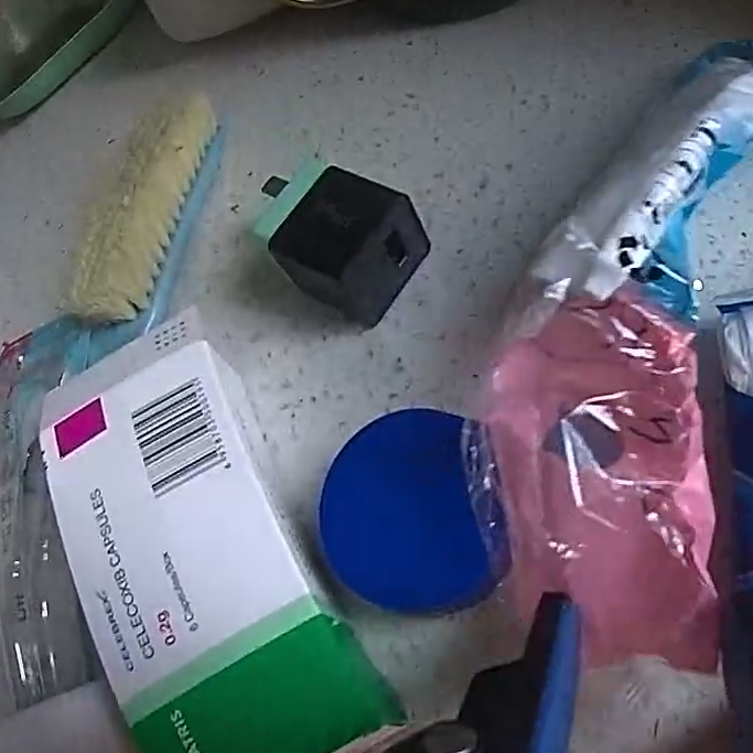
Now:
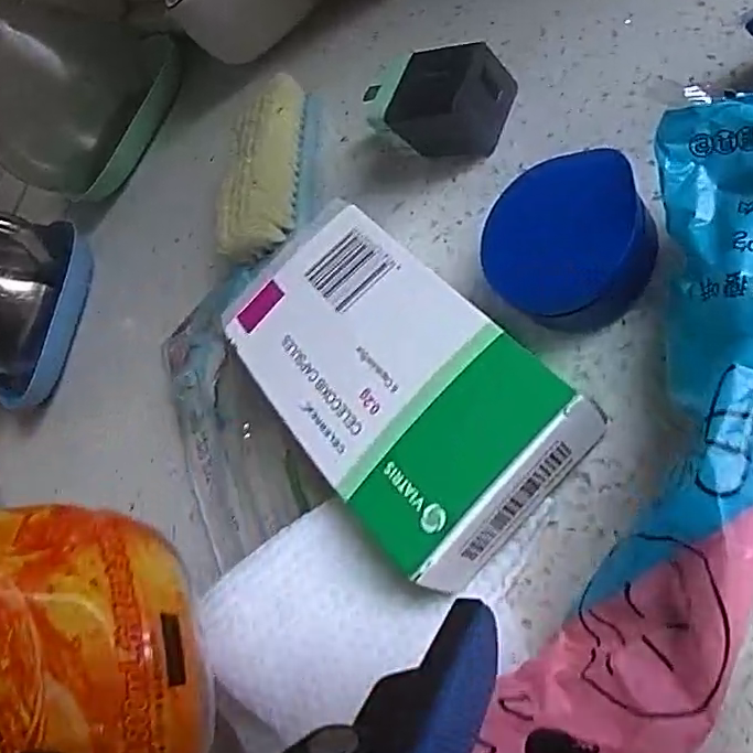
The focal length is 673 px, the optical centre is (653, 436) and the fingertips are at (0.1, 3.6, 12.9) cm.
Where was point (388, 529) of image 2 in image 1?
out of view
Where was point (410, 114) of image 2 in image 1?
[297, 253]
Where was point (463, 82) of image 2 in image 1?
[363, 247]
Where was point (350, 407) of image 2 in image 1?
[145, 623]
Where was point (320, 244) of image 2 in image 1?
[157, 379]
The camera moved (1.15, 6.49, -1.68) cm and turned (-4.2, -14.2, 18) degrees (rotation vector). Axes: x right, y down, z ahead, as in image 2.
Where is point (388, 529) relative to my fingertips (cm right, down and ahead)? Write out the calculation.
Match in image 1: out of view, so can't triangulate
Estimated depth ≈ 14.4 cm
Right of the camera ≈ -6.0 cm
Down from the camera ≈ 2.1 cm
Offset = (right, down, depth) - fingertips = (-6.0, 2.1, 14.4) - (0.1, 3.6, 12.9) = (-6.1, -1.5, 1.5) cm
Between the fingers? no
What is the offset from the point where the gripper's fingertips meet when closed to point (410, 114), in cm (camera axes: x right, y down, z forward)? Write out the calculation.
Match in image 1: (297, 253)
Lens distortion: too large to triangulate
Estimated depth ≈ 17.6 cm
Right of the camera ≈ -7.3 cm
Down from the camera ≈ -9.7 cm
Offset = (right, down, depth) - fingertips = (-7.3, -9.7, 17.6) - (0.1, 3.6, 12.9) = (-7.4, -13.3, 4.7) cm
Between the fingers? no
